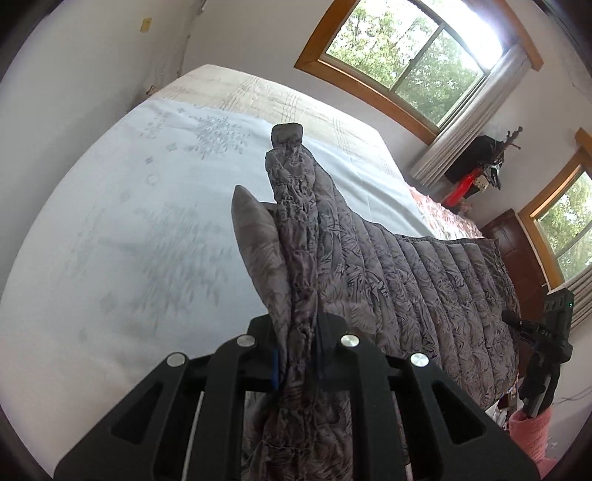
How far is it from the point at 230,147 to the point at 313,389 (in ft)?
1.528

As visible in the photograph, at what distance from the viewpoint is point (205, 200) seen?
343 millimetres

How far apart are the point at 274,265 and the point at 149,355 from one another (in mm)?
207

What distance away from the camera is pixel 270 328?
93 millimetres

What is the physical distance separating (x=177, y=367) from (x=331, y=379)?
0.176 feet

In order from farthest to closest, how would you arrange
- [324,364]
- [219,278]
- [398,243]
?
[219,278], [398,243], [324,364]

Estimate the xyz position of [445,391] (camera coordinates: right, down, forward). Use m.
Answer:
(0.051, 0.048, 0.052)

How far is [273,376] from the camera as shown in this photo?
68 mm

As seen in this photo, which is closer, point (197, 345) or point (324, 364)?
point (324, 364)

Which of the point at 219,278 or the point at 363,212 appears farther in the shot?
the point at 363,212

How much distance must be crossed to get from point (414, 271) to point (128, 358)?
0.315 meters

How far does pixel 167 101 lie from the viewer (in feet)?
1.483

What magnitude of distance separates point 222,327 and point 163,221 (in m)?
0.175

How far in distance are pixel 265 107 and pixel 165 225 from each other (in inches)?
21.10

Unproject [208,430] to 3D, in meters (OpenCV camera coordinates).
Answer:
(-0.021, 0.047, 0.041)

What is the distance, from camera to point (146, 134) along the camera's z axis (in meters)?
0.365

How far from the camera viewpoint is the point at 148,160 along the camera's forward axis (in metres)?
0.335

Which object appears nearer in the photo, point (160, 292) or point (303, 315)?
point (303, 315)

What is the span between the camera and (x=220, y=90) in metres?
0.595

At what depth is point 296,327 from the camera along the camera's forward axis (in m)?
0.096

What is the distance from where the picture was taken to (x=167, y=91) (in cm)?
48.2

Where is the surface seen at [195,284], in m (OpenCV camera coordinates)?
(-0.124, 0.049, 0.273)

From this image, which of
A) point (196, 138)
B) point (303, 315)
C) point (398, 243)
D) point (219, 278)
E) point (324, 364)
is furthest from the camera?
point (196, 138)
